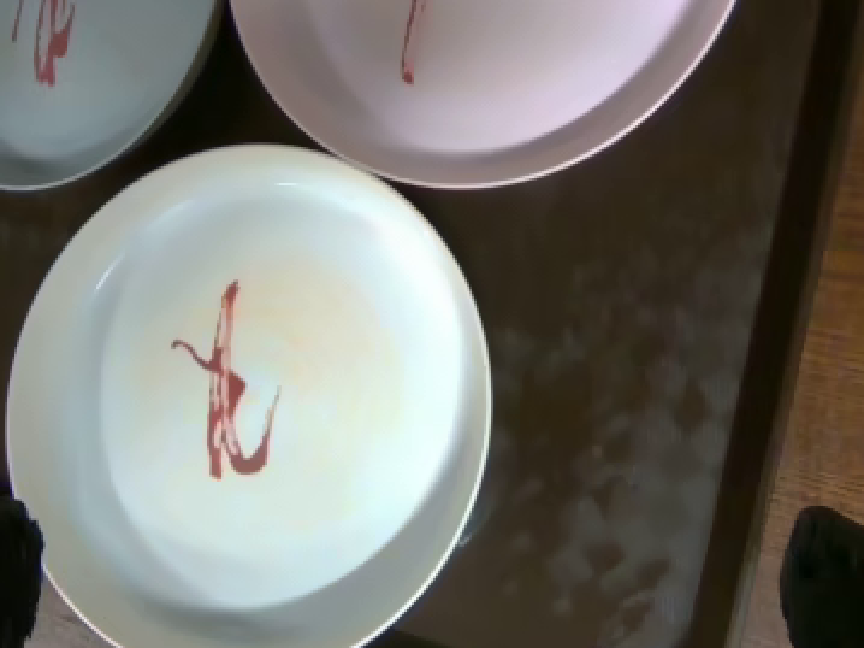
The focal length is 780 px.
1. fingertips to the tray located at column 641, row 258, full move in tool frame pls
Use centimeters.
right by 7.9, down by 4.0, forward by 17.1
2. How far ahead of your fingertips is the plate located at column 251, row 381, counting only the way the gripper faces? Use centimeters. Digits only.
17.9
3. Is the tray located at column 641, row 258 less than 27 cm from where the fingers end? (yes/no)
Yes.
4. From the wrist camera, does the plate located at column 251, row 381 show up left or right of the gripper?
left
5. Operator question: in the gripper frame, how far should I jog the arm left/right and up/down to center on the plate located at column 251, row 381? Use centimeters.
left by 6.0, down by 9.6
